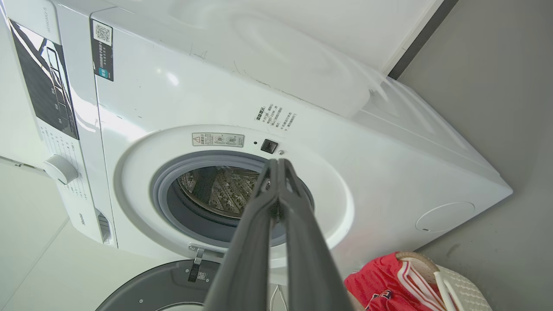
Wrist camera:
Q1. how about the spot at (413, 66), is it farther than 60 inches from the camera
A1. Nope.

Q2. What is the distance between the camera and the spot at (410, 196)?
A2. It's 0.383 meters away.

